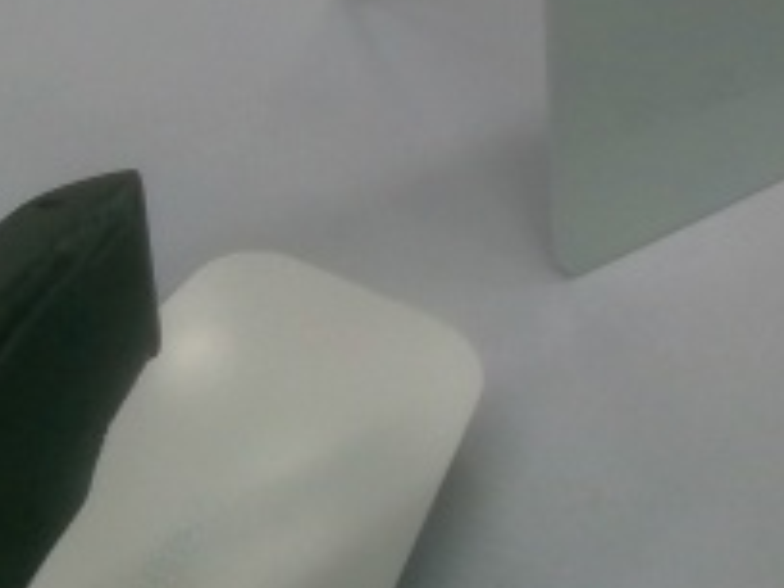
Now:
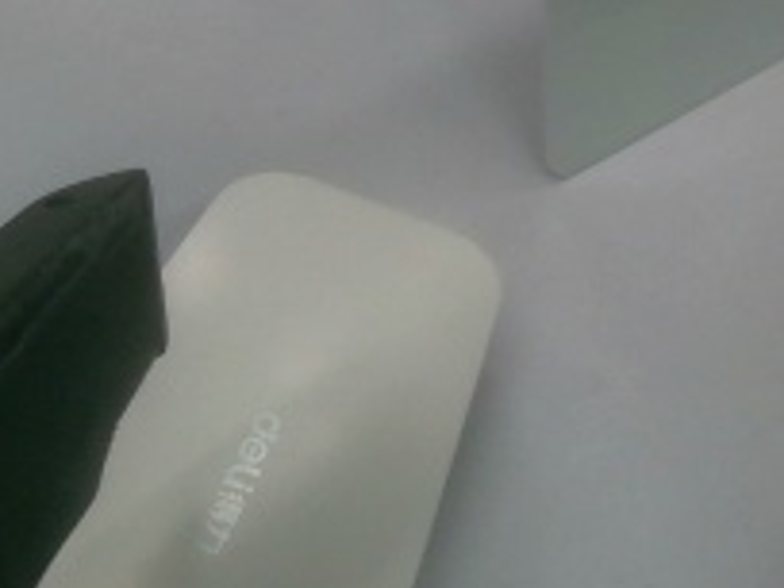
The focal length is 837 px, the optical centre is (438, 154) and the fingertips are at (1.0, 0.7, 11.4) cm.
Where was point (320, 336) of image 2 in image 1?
[285, 420]
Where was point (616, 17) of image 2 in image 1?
[626, 108]
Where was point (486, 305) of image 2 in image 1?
[465, 394]
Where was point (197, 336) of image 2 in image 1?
[159, 415]
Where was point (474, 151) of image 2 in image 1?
[479, 244]
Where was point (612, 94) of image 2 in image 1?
[625, 188]
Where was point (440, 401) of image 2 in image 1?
[404, 492]
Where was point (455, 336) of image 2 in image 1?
[428, 424]
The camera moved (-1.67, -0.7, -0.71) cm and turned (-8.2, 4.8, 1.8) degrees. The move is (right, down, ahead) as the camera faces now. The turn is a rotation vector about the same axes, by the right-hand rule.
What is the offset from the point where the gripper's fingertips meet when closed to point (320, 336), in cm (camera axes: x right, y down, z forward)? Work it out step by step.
In image 1: (285, 420)
Lens distortion: small
Without the rotation = (285, 420) rotated by (8.2, -4.8, -1.8) degrees = (224, 302)
Parallax in x = 224 − 320 = -96 px
Pixels from centre = 224 − 438 = -214 px
Depth = (focal length × move right − pixels from centre × move ahead) ÷ parallax = (837 × (-1.67) − (-214) × (-0.71)) ÷ (-96) = (-1397.79 − 151.94) ÷ (-96) = -1549.73 ÷ (-96) = 16.1 cm
Right of the camera = (x − centre x) × depth ÷ focal length = (320 − 438) × 16.1 ÷ 837 = -2.3 cm
Down from the camera = (y − centre y) × depth ÷ focal length = (336 − 154) × 16.1 ÷ 837 = 3.5 cm
From the fingertips = (right, down, depth) − fingertips = (-2.3, 3.5, 16.1) − (1.0, 0.7, 11.4) = (-3.3, 2.8, 4.7) cm
Between the fingers? no
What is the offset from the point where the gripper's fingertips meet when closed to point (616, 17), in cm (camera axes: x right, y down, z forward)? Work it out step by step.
In image 1: (626, 108)
Lens distortion: small
Without the rotation = (626, 108) rotated by (8.2, -4.8, -1.8) degrees = (553, -17)
Parallax in x = 553 − 616 = -63 px
Pixels from centre = 553 − 438 = 115 px
Depth = (focal length × move right − pixels from centre × move ahead) ÷ parallax = (837 × (-1.67) − 115 × (-0.71)) ÷ (-63) = (-1397.79 − (-81.65)) ÷ (-63) = -1316.14 ÷ (-63) = 20.9 cm
Right of the camera = (x − centre x) × depth ÷ focal length = (616 − 438) × 20.9 ÷ 837 = 4.4 cm
Down from the camera = (y − centre y) × depth ÷ focal length = (17 − 154) × 20.9 ÷ 837 = -3.4 cm
From the fingertips = (right, down, depth) − fingertips = (4.4, -3.4, 20.9) − (1.0, 0.7, 11.4) = (3.4, -4.1, 9.5) cm
Between the fingers? no
